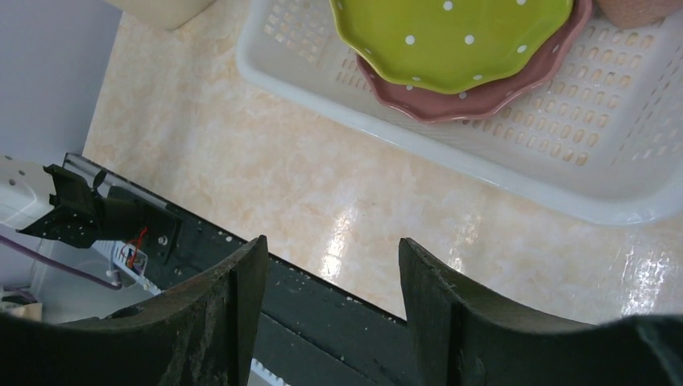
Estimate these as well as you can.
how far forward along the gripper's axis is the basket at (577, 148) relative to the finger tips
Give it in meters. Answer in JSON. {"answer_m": 0.120}
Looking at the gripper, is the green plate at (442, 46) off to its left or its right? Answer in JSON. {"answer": "right"}
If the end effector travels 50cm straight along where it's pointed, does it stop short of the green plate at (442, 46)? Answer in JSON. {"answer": false}
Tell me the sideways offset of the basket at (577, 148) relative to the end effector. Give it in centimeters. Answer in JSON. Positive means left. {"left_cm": -18.7}
